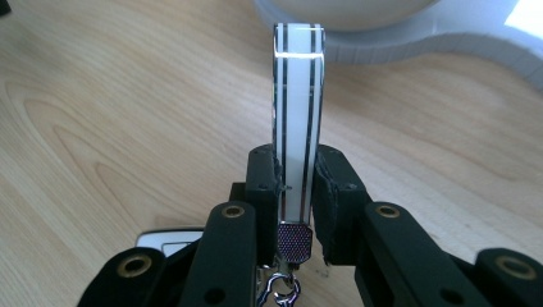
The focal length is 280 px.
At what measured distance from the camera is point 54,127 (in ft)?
0.648

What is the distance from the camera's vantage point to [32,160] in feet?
0.628

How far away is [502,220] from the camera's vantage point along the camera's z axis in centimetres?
13.6

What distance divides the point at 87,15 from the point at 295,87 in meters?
0.234

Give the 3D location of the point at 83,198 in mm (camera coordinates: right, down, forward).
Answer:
(-119, 29, 176)

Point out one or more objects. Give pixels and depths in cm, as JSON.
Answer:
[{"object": "silver key fob", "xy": [165, 242], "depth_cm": 14.2}]

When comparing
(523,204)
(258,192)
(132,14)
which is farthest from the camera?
(132,14)

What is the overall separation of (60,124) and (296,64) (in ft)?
0.638

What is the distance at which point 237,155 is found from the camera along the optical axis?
16.9 centimetres

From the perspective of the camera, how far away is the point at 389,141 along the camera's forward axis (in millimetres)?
157

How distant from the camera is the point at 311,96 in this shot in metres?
0.087

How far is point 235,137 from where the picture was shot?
0.173 meters

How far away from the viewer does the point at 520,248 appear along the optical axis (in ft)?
0.432

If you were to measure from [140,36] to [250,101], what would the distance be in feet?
0.358

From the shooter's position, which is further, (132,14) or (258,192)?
(132,14)

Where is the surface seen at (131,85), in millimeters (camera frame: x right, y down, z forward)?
(-100, -49, 199)

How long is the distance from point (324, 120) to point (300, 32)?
9.0 centimetres

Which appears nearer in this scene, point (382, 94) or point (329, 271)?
point (329, 271)
